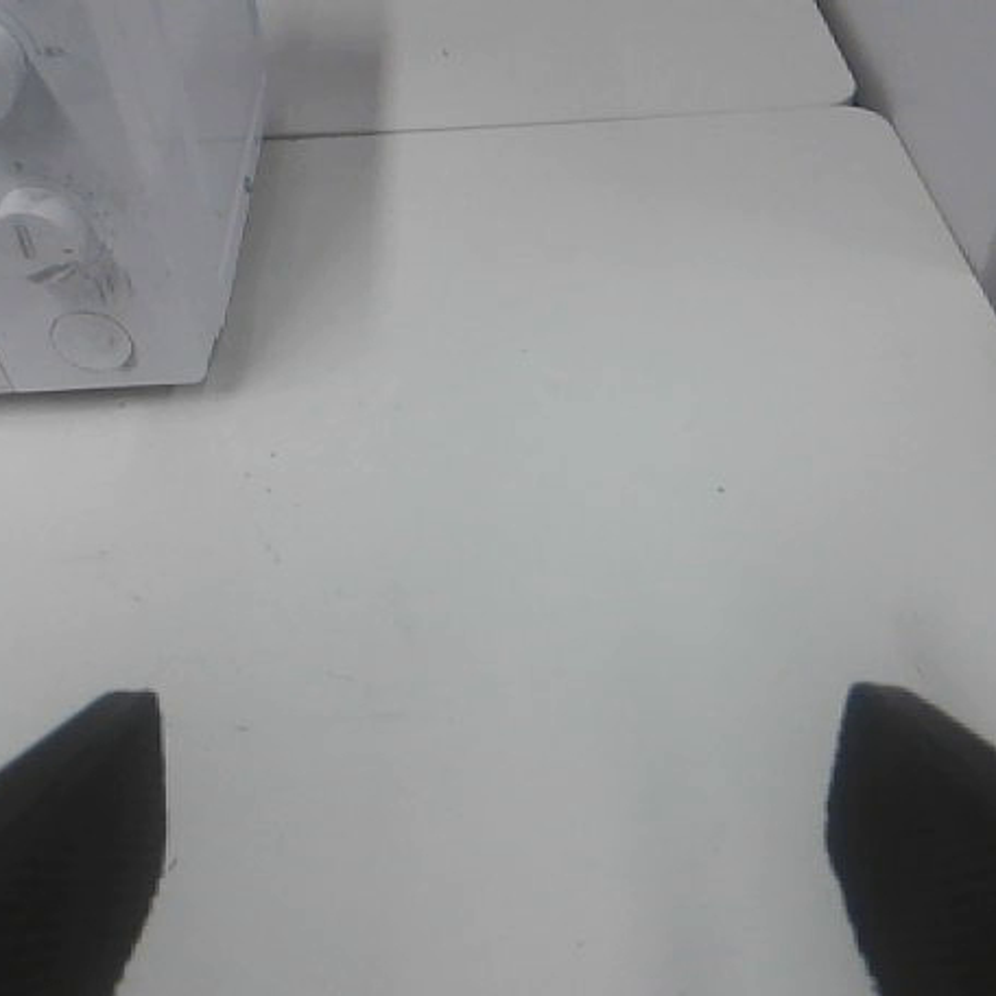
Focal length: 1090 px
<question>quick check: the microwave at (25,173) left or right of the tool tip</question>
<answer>Left</answer>
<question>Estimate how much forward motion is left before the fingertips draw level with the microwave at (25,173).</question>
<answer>About 35.7cm</answer>
